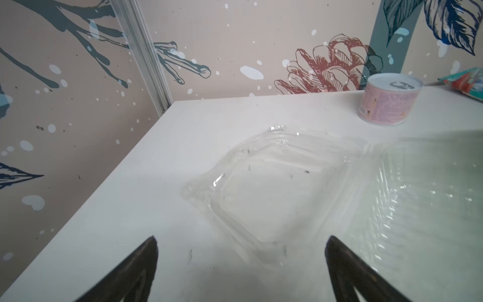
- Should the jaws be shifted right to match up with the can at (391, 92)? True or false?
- true
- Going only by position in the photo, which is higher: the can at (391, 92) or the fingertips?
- the can at (391, 92)
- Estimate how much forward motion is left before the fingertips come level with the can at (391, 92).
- approximately 217 millimetres
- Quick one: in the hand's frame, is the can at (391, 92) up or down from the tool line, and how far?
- up by 39 millimetres
